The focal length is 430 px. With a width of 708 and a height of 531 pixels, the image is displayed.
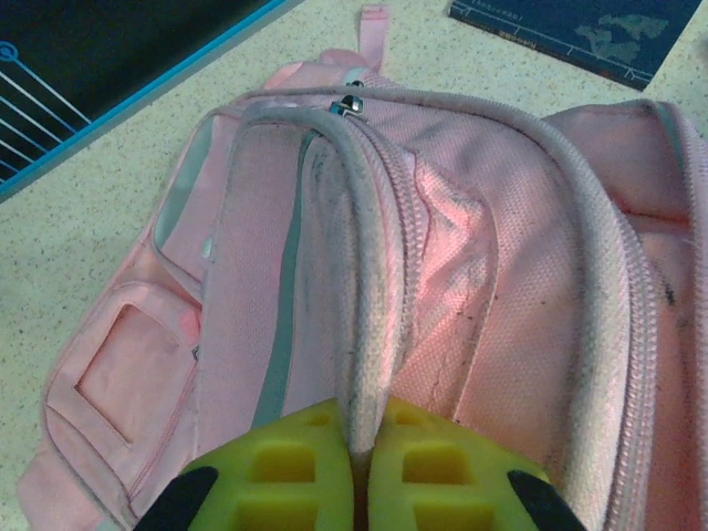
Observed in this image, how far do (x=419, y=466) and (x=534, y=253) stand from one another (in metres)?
0.055

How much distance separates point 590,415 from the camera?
0.081 metres

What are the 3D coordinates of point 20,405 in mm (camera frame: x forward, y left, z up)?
(359, 281, -118)

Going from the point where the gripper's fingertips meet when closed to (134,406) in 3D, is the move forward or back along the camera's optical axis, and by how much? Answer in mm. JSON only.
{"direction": "forward", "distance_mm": 221}

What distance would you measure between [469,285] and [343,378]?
0.130 ft

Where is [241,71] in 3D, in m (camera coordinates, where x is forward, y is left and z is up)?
(0.427, 0.112, 0.193)

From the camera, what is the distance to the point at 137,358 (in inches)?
12.78

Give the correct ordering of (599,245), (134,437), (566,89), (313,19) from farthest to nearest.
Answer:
(313,19)
(566,89)
(134,437)
(599,245)

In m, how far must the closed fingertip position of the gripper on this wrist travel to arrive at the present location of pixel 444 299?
0.033

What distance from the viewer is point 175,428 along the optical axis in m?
0.294

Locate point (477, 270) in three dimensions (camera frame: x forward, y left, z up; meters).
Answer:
(0.100, -0.029, -0.001)

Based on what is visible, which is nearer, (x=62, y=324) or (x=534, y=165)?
(x=534, y=165)

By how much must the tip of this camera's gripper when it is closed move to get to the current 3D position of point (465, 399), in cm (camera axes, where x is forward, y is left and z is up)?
(0.4, -2.4, 0.4)

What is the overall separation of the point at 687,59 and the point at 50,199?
58.6 cm

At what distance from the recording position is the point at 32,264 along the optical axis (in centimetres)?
40.0

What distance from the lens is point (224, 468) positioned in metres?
0.063

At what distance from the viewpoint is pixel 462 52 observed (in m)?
0.388

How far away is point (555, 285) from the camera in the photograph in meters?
0.094

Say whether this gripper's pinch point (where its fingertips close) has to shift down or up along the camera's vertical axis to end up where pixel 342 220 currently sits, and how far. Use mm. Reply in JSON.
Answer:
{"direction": "up", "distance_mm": 43}

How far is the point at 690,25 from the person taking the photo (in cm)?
35.7

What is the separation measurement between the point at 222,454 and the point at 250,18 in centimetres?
49.5

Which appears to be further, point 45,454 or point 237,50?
point 237,50

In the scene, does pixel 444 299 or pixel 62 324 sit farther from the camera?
pixel 62 324

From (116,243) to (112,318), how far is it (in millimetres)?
85

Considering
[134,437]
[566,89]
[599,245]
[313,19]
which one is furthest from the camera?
[313,19]

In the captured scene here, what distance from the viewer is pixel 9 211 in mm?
425

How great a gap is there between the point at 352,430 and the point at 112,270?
37.9cm
